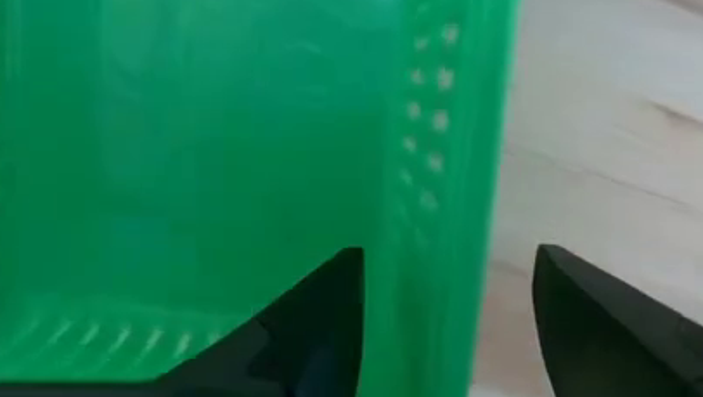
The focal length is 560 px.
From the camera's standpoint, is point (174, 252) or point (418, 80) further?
point (174, 252)

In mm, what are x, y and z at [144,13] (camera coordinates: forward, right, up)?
(137, -50, 45)

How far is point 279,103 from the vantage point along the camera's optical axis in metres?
0.139

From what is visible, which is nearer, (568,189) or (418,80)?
(418,80)

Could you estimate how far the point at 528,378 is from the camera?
0.508 ft

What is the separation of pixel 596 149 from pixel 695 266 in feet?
0.140

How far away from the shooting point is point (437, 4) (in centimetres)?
11.3

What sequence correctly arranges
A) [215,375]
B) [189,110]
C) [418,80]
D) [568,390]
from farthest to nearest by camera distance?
1. [189,110]
2. [418,80]
3. [568,390]
4. [215,375]

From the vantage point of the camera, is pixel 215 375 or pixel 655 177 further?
pixel 655 177

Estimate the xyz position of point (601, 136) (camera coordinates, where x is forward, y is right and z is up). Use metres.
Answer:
(0.138, 0.064, 0.016)

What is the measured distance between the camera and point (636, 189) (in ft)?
0.460

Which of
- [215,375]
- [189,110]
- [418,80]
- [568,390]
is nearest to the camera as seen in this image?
[215,375]

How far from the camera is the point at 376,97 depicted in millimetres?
137

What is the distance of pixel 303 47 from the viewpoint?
0.136 meters

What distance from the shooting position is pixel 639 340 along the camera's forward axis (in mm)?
67

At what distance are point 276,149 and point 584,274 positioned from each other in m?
0.081

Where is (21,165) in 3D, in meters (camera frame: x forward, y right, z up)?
(0.147, -0.082, 0.008)

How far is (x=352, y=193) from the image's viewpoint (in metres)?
0.142

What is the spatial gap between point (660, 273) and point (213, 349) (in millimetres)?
125

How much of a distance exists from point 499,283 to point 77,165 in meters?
0.113

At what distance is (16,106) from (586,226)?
14.7cm

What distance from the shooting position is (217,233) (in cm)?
14.8

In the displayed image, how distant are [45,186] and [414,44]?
0.325ft
